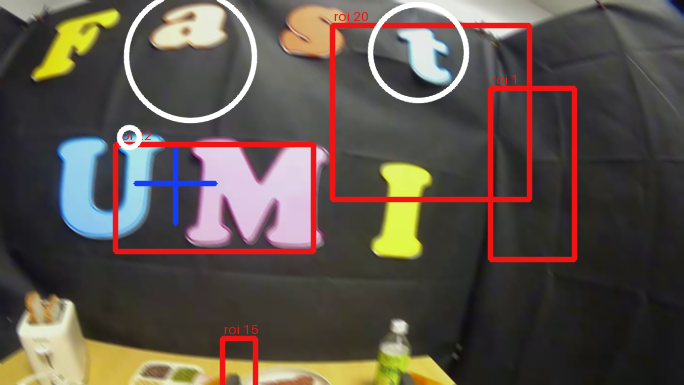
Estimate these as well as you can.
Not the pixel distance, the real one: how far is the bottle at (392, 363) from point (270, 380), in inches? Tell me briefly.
roughly 10.7 inches

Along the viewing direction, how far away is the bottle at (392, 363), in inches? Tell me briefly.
About 19.8 inches.

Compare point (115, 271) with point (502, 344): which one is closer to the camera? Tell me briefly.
The nearer one is point (115, 271).

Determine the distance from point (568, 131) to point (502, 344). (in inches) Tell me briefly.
Estimated: 31.3 inches.

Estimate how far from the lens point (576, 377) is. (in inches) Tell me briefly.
It's roughly 21.3 inches from the lens.

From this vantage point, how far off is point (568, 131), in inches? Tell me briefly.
30.7 inches, roughly.

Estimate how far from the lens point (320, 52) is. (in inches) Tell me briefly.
Somewhere near 34.1 inches.

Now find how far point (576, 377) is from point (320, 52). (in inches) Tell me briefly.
Roughly 50.7 inches in a straight line.

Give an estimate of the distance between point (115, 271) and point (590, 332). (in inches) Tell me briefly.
Roughly 49.7 inches in a straight line.

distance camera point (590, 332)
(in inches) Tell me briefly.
About 22.5 inches.

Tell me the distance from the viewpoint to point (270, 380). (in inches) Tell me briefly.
21.6 inches from the camera.

